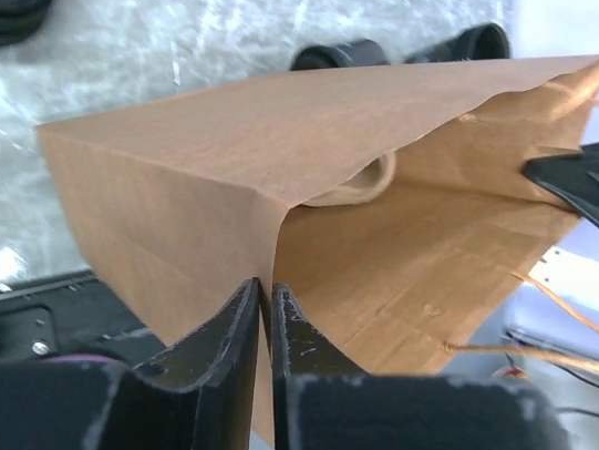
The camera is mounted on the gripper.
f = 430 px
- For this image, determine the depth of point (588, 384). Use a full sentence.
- From where the picture was taken, point (588, 384) is about 76.6 centimeters away.
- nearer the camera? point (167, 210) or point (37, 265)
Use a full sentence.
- In the depth comparison of point (167, 210) and point (37, 265), the closer one is point (167, 210).
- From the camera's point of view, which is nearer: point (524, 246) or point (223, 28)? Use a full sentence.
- From the camera's viewpoint, the closer of point (524, 246) and point (223, 28) is point (524, 246).
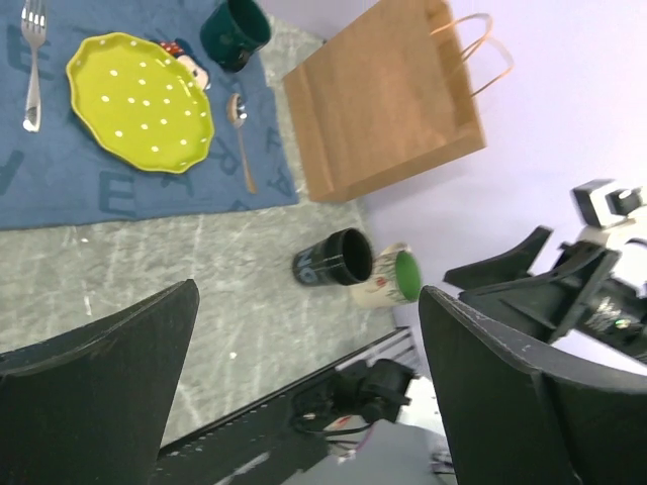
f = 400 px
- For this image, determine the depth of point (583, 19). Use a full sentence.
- From where the picture was taken, point (583, 19) is about 64.2 centimeters away.
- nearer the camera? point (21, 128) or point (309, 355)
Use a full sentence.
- In the depth comparison of point (21, 128) and point (309, 355), the closer one is point (21, 128).
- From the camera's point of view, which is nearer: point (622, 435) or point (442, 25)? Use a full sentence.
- From the camera's viewpoint, the closer of point (622, 435) and point (442, 25) is point (622, 435).
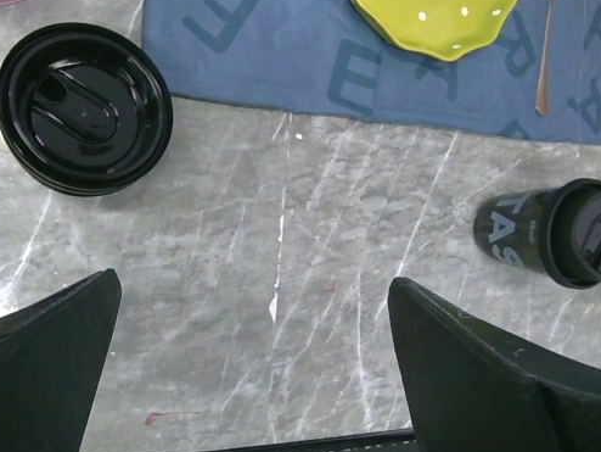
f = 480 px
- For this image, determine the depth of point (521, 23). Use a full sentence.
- From where the picture was taken, point (521, 23) is about 47.7 centimeters away.
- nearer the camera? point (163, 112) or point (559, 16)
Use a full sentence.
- In the depth comparison of point (163, 112) and point (559, 16), the closer one is point (163, 112).
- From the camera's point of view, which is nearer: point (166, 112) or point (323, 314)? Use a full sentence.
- From the camera's viewpoint, the closer of point (166, 112) and point (323, 314) is point (166, 112).
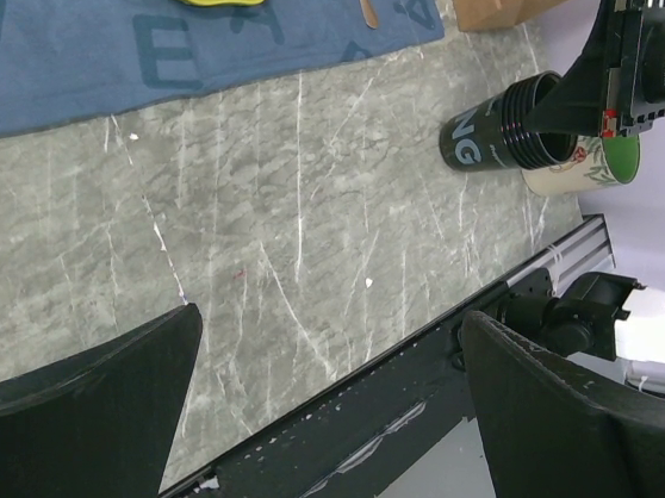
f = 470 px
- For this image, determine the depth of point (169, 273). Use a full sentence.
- From where the picture was taken, point (169, 273) is about 35.9 centimeters away.
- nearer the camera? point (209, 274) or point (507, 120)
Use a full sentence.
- In the depth comparison of point (209, 274) and point (507, 120), the closer one is point (209, 274).
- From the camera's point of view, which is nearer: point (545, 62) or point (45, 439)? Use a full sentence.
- From the camera's viewpoint, the closer of point (545, 62) and point (45, 439) is point (45, 439).
